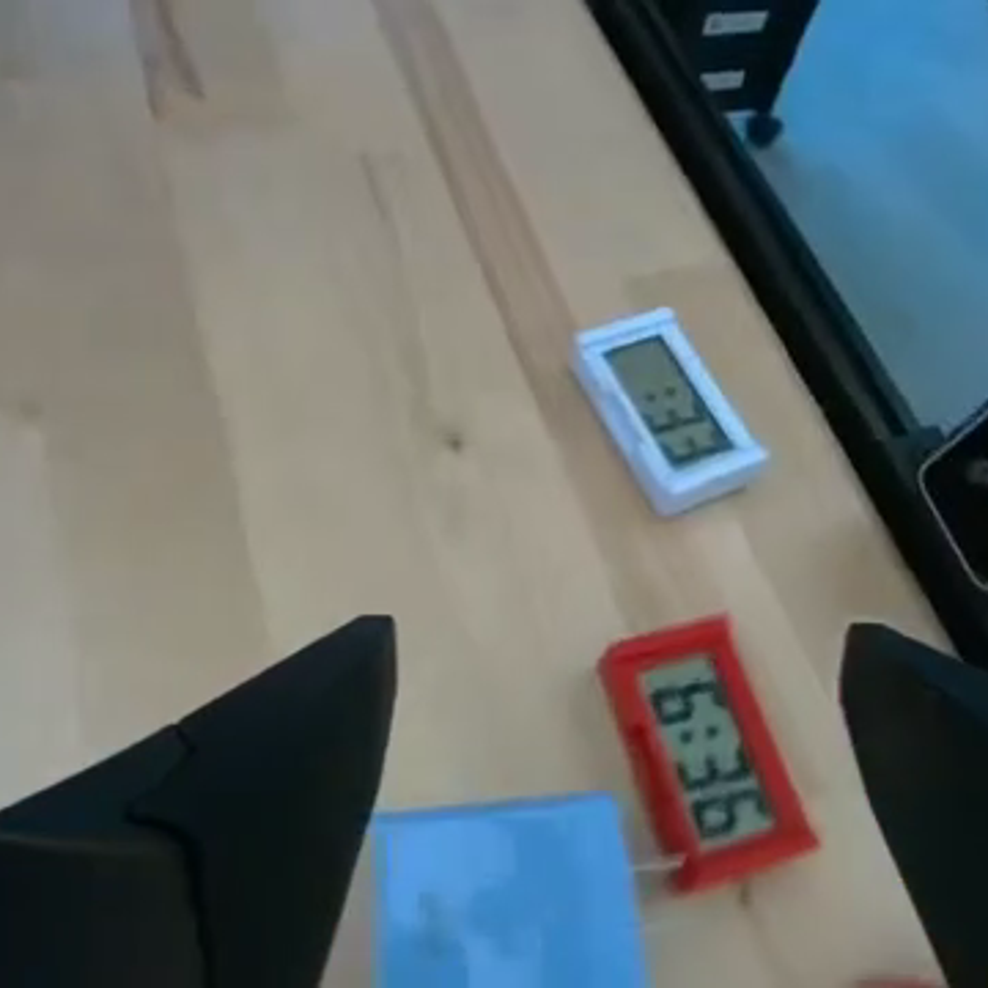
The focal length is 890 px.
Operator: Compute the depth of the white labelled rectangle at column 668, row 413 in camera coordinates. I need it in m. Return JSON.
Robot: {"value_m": 0.273}
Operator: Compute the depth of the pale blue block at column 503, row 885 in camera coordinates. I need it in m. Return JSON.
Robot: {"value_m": 0.188}
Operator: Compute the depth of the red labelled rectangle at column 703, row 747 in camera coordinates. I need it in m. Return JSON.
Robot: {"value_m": 0.224}
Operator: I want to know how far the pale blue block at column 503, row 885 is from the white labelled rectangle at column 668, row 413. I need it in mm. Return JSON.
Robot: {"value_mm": 146}
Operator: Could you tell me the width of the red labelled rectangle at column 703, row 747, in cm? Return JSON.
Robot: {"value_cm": 3.6}
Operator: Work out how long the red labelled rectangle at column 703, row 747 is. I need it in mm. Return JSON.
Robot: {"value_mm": 61}
